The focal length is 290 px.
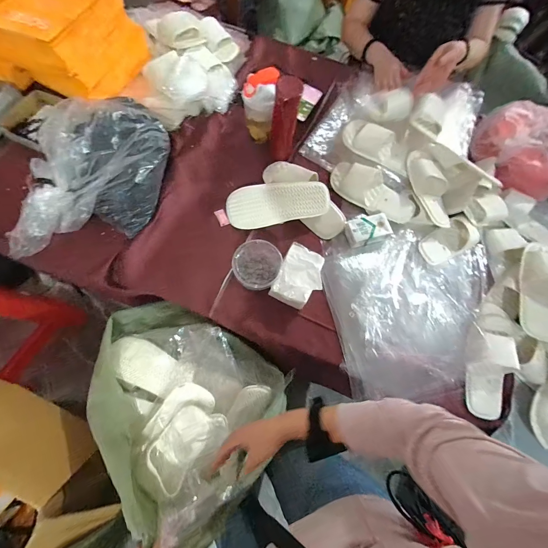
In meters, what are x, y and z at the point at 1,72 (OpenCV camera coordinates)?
(-0.756, -0.559, 0.806)

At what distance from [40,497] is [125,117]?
774 millimetres

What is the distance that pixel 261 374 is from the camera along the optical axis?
0.702 metres

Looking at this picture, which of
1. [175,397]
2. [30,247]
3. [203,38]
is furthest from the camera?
[203,38]

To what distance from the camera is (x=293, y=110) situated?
0.678 m

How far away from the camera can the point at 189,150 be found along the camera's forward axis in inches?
31.41

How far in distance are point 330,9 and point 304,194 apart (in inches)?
61.00

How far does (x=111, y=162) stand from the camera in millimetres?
635

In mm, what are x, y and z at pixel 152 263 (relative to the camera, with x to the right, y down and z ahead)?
(-307, -25, 737)

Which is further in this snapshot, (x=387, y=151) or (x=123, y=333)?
(x=387, y=151)

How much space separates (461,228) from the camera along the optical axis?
0.766 metres

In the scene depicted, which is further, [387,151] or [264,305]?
[387,151]

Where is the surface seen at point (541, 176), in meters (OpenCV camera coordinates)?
(0.685, -0.251, 0.746)

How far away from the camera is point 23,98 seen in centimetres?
77.6

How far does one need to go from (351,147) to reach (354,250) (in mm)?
299

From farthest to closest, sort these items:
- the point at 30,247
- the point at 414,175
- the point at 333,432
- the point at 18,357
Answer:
the point at 18,357 → the point at 414,175 → the point at 30,247 → the point at 333,432

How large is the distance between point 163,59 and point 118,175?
0.440 m

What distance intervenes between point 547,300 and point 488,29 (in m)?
0.760

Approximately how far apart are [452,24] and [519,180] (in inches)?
20.30

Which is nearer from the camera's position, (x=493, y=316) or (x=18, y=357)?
(x=493, y=316)

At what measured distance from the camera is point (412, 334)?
68.6cm

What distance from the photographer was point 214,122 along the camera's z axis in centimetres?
84.1

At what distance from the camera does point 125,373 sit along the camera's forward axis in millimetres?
653
